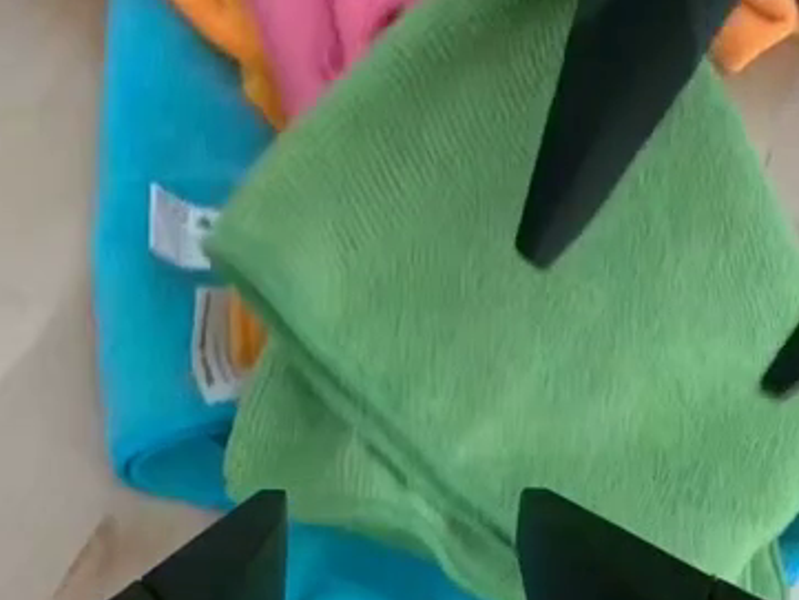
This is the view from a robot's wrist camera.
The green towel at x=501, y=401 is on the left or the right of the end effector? Right.
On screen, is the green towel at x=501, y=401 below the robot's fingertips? No.
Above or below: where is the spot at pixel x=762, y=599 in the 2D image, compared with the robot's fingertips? Below.
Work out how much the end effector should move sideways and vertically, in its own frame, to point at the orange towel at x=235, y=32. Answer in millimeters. 45 millimeters left, 84 millimeters up.
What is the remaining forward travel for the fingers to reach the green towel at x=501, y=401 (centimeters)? 7.0 centimeters.
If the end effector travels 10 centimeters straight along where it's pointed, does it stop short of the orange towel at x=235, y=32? Yes.
